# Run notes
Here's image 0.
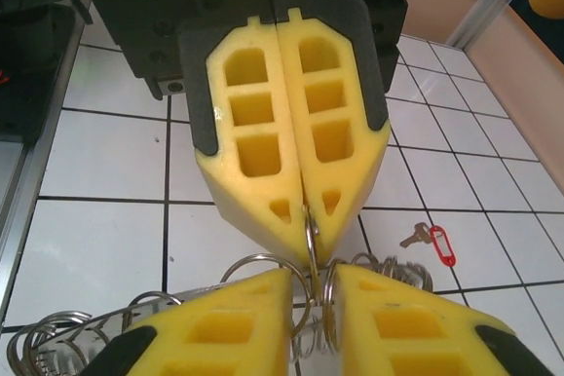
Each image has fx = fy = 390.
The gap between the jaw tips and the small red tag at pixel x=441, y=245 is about 15.2in.
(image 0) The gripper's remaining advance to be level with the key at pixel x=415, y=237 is 10.8in.
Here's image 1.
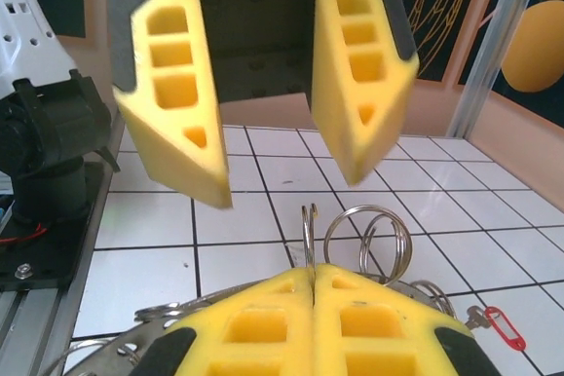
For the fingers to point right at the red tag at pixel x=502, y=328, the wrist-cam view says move down.
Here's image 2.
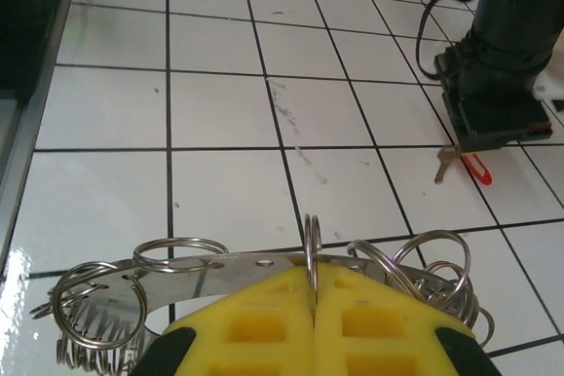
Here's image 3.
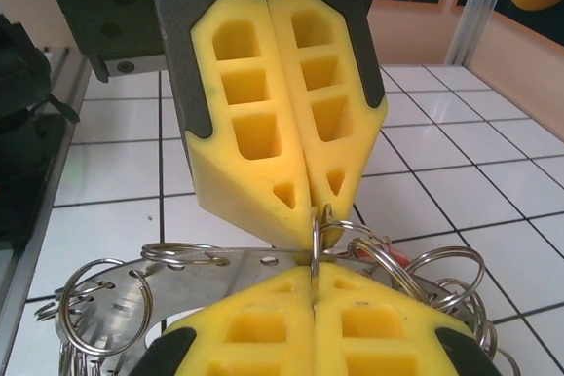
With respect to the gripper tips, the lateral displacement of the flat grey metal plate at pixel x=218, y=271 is 1.0in to the left.
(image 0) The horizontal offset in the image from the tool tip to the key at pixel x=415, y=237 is 4.7in to the right.
